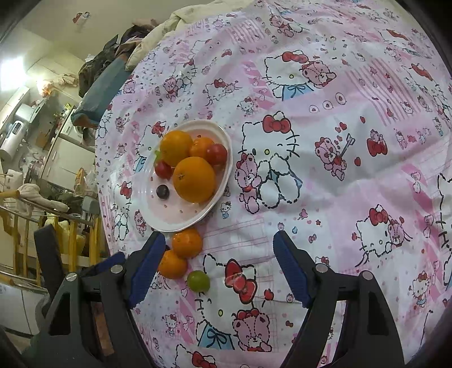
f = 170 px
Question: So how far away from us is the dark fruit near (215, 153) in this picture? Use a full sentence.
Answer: The estimated depth of the dark fruit near (215, 153) from the camera is 23.0cm.

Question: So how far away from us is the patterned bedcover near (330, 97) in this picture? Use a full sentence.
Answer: The estimated depth of the patterned bedcover near (330, 97) from the camera is 17.8cm.

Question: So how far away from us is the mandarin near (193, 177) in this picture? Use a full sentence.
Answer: The estimated depth of the mandarin near (193, 177) from the camera is 21.8cm.

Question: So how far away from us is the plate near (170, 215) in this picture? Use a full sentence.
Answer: The estimated depth of the plate near (170, 215) from the camera is 27.9cm.

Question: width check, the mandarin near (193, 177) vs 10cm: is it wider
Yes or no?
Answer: no

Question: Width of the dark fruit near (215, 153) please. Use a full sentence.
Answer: The width across the dark fruit near (215, 153) works out to 2.9cm.

